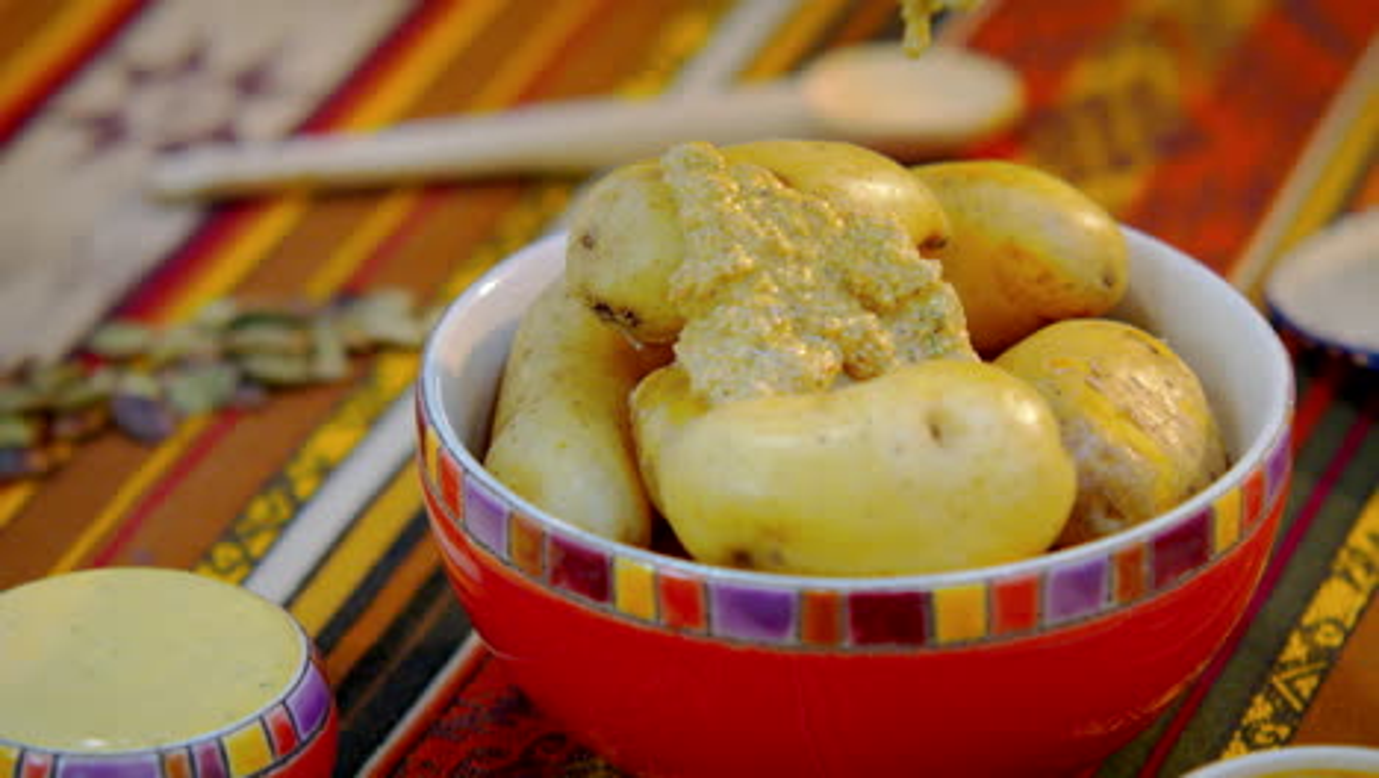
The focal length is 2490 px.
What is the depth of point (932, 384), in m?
0.422
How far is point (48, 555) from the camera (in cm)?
55.8
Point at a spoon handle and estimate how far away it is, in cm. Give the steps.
Location: (493, 145)
Edges: (151, 181), (805, 110)
Size in pixels = √((805 - 151)² + (181 - 110)²) = 658 px
Actual size ≈ 19.6 cm
Depth = focal length × actual size / size in pixels = 2490 × 19.6 / 658 = 74.2 cm
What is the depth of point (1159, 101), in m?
0.776
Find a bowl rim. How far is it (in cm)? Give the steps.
Location: (870, 584)
Edges: (440, 443), (1283, 490)
Size in pixels = √((1283 - 440)² + (490 - 443)²) = 844 px
Actual size ≈ 14.9 cm
Depth = focal length × actual size / size in pixels = 2490 × 14.9 / 844 = 44.0 cm
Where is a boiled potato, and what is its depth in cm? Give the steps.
Location: (858, 472)
Edges: (646, 467), (1071, 472)
Size in pixels = √((1071 - 646)² + (472 - 467)²) = 425 px
Actual size ≈ 7.1 cm
Depth = focal length × actual size / size in pixels = 2490 × 7.1 / 425 = 41.6 cm
